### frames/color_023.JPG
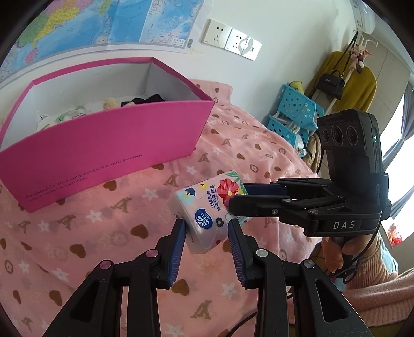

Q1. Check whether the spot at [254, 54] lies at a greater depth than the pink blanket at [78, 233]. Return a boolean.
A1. true

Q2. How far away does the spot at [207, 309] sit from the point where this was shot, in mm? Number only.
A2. 127

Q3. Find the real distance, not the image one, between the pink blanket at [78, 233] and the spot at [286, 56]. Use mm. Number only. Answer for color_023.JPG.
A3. 897

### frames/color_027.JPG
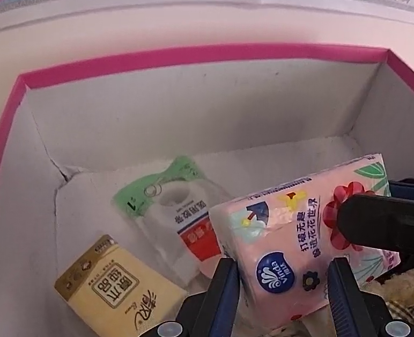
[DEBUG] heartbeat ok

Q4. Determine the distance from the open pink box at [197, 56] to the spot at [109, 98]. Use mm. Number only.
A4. 67

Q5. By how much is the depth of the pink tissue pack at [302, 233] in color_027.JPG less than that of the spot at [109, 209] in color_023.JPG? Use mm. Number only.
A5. 50

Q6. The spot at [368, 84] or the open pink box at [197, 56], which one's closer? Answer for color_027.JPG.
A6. open pink box at [197, 56]

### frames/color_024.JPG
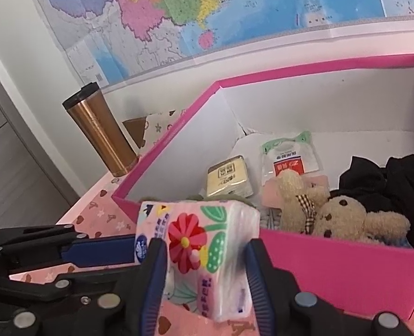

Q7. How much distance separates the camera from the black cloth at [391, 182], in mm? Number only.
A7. 206

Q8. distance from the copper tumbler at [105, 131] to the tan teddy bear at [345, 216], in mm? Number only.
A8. 467

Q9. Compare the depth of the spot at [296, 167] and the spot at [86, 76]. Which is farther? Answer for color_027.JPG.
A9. spot at [296, 167]

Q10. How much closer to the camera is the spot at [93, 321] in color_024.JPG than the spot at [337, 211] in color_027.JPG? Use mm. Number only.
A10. 50

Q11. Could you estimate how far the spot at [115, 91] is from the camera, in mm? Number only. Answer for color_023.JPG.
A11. 281

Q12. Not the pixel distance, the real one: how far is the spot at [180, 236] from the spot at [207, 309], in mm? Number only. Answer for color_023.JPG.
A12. 101

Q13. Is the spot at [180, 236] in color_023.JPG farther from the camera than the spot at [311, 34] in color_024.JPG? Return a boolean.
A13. false

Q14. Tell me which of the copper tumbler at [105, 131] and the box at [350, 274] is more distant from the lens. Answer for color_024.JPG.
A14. copper tumbler

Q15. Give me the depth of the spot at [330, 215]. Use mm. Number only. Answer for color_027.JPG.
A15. 115

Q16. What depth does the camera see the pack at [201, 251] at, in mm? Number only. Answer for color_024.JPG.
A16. 115

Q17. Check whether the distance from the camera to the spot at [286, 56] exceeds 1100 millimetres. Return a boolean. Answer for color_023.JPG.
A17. false

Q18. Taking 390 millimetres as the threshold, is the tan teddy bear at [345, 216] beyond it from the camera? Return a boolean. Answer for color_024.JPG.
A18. false

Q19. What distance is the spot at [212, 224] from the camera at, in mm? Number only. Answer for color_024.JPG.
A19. 115

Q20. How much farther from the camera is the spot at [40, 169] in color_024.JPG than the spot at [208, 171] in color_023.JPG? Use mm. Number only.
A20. 1074

